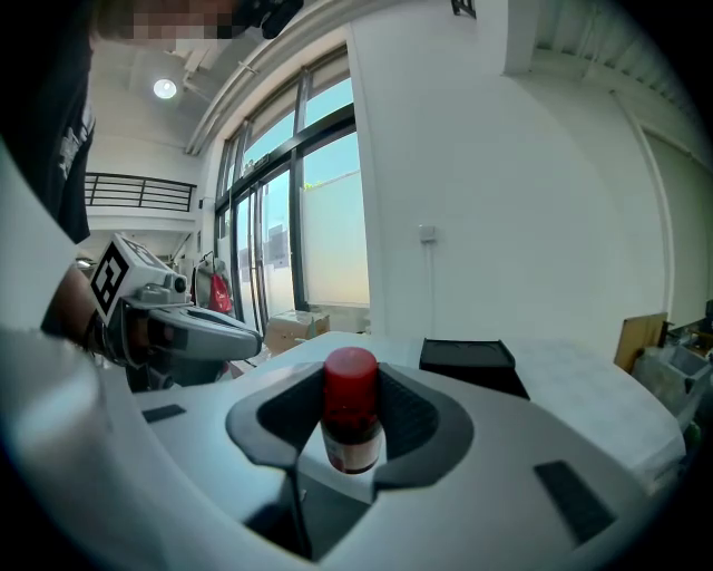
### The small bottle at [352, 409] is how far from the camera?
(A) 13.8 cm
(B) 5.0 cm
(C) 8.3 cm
C

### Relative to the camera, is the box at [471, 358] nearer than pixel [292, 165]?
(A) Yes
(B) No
A

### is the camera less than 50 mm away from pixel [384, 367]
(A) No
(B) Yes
A

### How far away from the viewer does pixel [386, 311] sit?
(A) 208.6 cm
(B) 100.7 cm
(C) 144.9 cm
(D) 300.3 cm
B

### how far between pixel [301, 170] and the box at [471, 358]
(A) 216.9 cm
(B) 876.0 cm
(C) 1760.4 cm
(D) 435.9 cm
A

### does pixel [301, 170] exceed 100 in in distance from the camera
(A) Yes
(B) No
B

